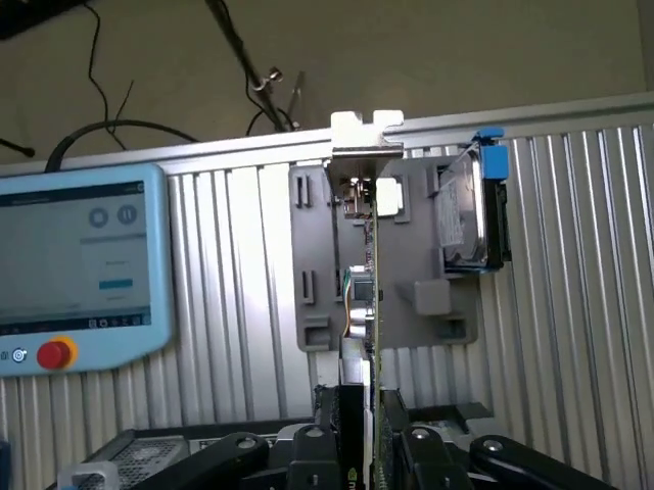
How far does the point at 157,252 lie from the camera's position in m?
0.45

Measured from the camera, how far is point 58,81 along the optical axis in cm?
139.7

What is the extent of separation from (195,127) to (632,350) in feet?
4.30

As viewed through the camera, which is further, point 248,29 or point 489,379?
point 248,29

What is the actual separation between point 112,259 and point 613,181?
23.01 inches

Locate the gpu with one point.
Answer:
(371, 276)

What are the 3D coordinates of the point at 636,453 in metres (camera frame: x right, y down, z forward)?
(0.351, 0.231, 0.451)

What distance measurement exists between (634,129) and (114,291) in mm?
631

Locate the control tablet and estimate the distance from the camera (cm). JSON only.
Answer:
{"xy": [82, 265], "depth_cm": 45.6}

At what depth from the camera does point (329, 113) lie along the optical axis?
52.18 inches

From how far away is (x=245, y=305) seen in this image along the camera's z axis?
0.48 metres

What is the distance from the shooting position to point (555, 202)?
1.533 feet

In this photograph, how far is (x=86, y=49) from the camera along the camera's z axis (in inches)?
55.13

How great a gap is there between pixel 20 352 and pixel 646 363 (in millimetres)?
707

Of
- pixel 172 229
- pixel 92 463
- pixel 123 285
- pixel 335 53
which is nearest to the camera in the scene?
pixel 92 463

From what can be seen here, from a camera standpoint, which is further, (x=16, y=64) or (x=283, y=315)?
(x=16, y=64)

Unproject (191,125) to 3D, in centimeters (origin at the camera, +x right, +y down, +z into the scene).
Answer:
(-45.5, -42.3, 135.5)

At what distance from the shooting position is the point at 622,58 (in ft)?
4.21

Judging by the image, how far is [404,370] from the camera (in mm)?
467
